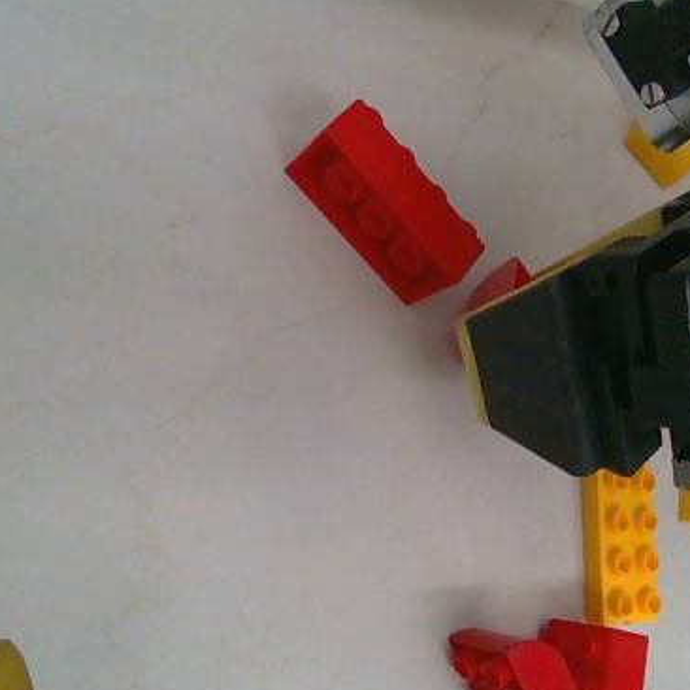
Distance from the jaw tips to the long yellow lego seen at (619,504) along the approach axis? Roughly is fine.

7 inches.

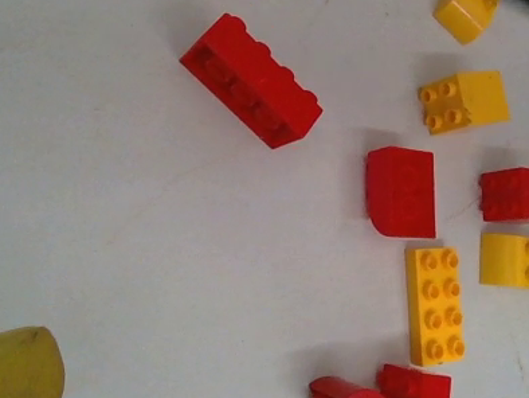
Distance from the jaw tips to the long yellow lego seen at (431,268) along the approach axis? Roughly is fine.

7 inches.

